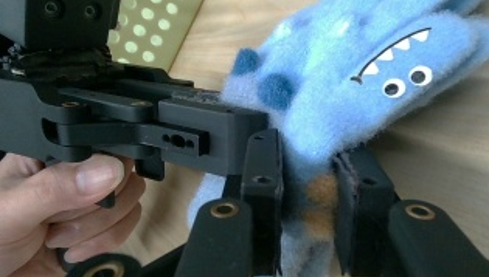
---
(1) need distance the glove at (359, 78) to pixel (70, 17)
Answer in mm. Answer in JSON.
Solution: {"answer_mm": 144}
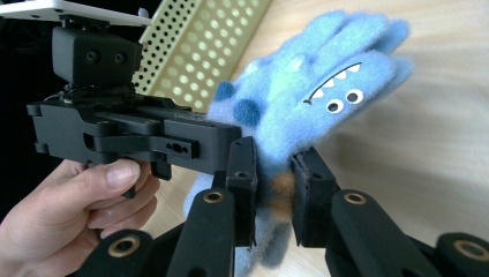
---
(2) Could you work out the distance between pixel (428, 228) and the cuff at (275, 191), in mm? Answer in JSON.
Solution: {"answer_mm": 87}
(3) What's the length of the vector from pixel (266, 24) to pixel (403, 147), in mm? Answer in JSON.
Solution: {"answer_mm": 236}
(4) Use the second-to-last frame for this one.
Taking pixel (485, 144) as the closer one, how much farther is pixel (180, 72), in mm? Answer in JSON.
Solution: {"answer_mm": 187}
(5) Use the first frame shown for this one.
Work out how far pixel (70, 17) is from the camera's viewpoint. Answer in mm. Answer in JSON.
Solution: {"answer_mm": 170}
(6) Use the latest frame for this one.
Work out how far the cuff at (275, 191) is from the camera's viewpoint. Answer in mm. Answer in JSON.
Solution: {"answer_mm": 89}
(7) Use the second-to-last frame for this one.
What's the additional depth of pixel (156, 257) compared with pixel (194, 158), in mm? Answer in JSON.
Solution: {"answer_mm": 99}
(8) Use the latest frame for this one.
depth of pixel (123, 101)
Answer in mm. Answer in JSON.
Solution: {"answer_mm": 173}
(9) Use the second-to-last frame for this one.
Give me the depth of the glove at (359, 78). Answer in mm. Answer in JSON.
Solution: {"answer_mm": 106}
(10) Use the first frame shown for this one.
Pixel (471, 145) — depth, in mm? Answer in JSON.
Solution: {"answer_mm": 100}
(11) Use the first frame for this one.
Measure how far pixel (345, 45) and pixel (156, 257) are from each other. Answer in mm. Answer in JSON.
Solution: {"answer_mm": 174}
